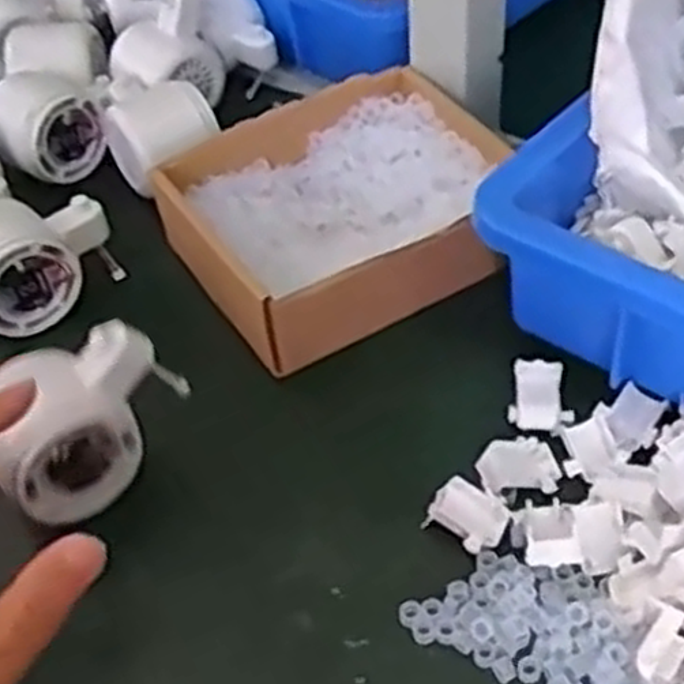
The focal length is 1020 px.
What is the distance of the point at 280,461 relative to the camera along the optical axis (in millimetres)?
464

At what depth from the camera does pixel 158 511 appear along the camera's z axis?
443 mm

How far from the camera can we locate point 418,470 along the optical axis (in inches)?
17.73

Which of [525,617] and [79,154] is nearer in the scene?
[525,617]

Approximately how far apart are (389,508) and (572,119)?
20.7cm

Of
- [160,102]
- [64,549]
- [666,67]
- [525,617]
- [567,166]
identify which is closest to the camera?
[64,549]

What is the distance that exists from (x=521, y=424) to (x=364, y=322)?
3.82 inches

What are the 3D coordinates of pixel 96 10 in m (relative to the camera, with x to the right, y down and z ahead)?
(-0.173, -0.234, 0.728)

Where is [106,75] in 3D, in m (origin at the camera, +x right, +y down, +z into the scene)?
(-0.144, -0.164, 0.634)

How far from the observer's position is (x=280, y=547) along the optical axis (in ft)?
1.406

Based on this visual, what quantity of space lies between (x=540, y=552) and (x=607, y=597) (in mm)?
31

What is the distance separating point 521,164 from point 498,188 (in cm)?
2.1

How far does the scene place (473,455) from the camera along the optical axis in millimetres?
453

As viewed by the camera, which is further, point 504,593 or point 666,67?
point 666,67

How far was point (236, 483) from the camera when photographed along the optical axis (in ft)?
1.488

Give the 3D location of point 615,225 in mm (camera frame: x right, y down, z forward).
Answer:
(125, -53, 457)

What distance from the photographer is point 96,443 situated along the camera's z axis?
0.430 metres

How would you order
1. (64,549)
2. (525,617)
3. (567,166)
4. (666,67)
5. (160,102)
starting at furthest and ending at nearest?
(160,102), (666,67), (567,166), (525,617), (64,549)

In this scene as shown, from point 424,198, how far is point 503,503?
0.192 metres

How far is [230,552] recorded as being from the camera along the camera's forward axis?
42.6cm

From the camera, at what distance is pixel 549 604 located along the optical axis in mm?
396

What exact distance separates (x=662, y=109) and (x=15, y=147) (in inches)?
14.34

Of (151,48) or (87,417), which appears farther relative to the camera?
(151,48)
